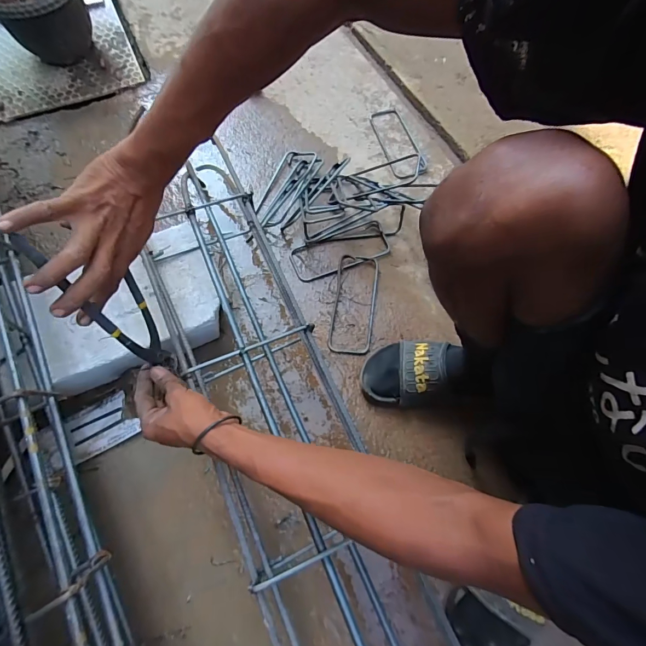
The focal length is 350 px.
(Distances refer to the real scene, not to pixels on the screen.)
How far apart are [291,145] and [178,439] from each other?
0.65m

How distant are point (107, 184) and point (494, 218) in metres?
0.33

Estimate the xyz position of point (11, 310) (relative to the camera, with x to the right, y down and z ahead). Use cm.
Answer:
(-44.0, -1.8, 50.0)

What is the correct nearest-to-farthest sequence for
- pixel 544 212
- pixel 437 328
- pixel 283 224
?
pixel 544 212
pixel 437 328
pixel 283 224

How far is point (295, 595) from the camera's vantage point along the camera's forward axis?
496 millimetres

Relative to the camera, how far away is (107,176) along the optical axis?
0.33 metres

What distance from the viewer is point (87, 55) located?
81.6cm

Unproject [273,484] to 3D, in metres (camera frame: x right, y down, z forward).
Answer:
(-0.047, 0.153, 0.332)

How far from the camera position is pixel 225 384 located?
23.58 inches

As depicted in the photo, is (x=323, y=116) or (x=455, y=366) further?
(x=323, y=116)

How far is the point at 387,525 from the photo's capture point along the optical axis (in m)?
0.27

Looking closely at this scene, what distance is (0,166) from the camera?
0.73 metres

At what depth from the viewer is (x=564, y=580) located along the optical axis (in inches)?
7.63

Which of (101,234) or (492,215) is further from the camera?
(101,234)

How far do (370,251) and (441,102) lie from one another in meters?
0.42

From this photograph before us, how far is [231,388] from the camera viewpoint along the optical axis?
598mm

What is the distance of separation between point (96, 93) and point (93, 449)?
2.564 feet

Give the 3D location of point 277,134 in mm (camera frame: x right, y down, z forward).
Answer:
(-99, -414, 783)

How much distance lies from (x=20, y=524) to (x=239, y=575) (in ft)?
1.03

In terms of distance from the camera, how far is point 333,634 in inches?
18.75

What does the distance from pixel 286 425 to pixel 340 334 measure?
0.18 m

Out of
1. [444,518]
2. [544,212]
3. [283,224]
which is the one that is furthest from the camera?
[283,224]
